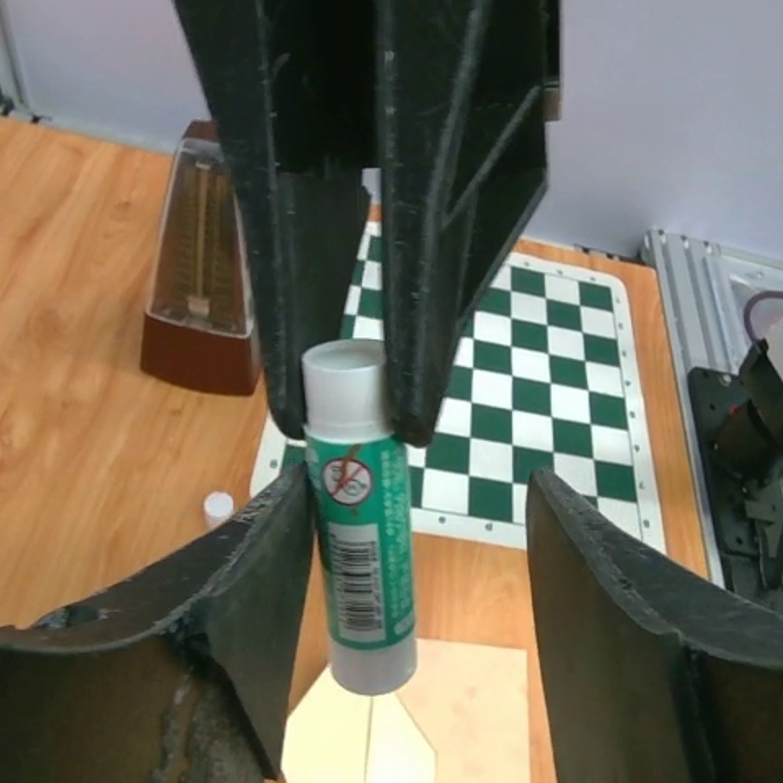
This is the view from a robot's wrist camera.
- How much distance separates the camera from the glue stick (millimeters)? Return JSON.
- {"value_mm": 127}
- How broad is the glue stick (millimeters)? Return JSON.
- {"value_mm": 17}
- Work out how far the glue stick located at [359, 464] is from the board located at [545, 398]. Measure in millimeters. Return JSON.
- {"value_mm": 529}
- How far away does the board located at [545, 398] sit from the point where this was shot (millimeters)? Return JSON.
- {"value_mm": 642}
